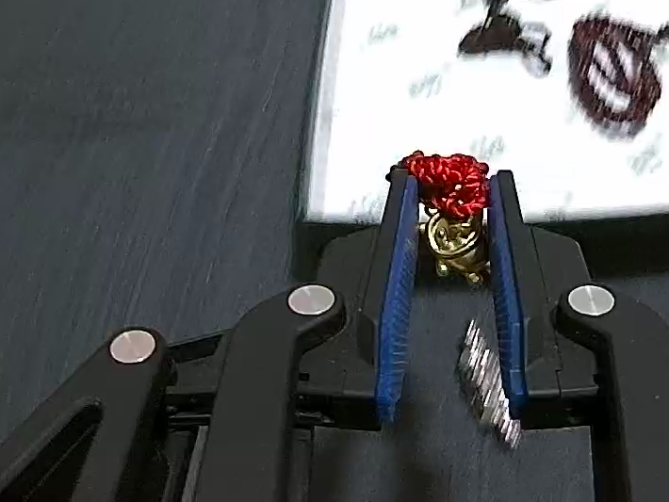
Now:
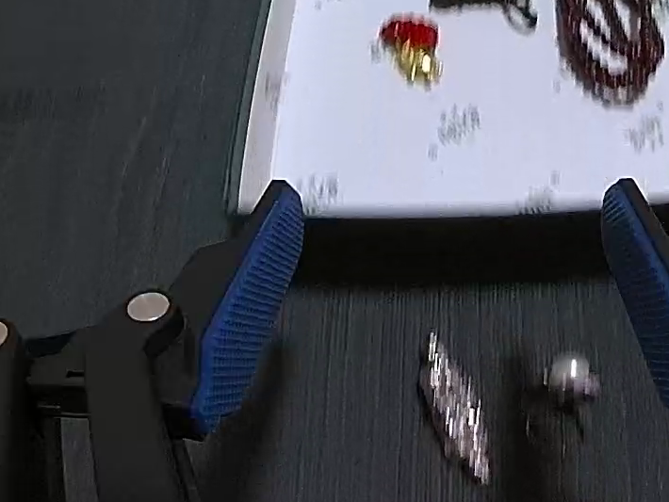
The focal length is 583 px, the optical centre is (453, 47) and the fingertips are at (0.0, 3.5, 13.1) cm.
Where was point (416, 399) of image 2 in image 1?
[455, 379]
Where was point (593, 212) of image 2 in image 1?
[595, 221]
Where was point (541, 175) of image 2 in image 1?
[557, 195]
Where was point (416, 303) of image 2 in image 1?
[455, 298]
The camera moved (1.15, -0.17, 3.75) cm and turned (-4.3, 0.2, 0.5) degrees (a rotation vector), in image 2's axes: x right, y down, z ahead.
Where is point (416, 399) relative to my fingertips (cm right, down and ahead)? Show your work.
In image 1: (455, 379)
Lens distortion: noticeable, but triangulation still works here
Corrected for the turn = (455, 379) rotated by (4.3, -0.2, -0.5) degrees = (456, 323)
Shift in y = 323 - 399 = -76 px
Pixels from centre = 323 - 47 = 276 px
Depth = (focal length * move down - pixels from centre * move ahead) / shift = (583 * (-0.17) - 276 * 3.75) / (-76) = (-99.11 - 1035) / (-76) = -1134.11 / (-76) = 14.9 cm
Right of the camera ≈ -1.1 cm
Down from the camera ≈ 10.4 cm
From the fingertips = (right, down, depth) - fingertips = (-1.1, 10.4, 14.9) - (0.0, 3.5, 13.1) = (-1.1, 6.9, 1.8) cm
Would the fingertips close on that exact spot? no
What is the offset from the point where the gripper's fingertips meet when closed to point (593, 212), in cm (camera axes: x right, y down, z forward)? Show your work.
In image 1: (595, 221)
Lens distortion: too large to triangulate
Depth by eye ≈ 15.1 cm
Right of the camera ≈ 3.8 cm
Down from the camera ≈ 4.5 cm
From the fingertips = (right, down, depth) - fingertips = (3.8, 4.5, 15.1) - (0.0, 3.5, 13.1) = (3.8, 1.0, 2.0) cm
Would the fingertips close on that exact spot? no
